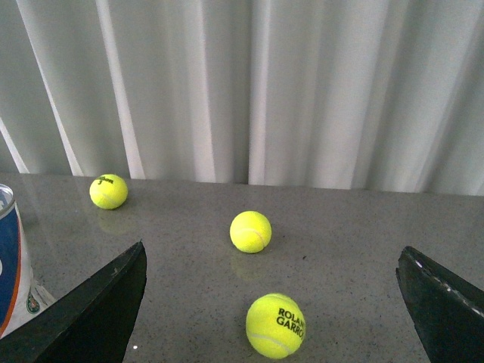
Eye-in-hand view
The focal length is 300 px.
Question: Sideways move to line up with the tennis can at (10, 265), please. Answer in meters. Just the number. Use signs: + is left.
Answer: 0.18

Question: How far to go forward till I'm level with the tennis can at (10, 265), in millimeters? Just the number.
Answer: 83

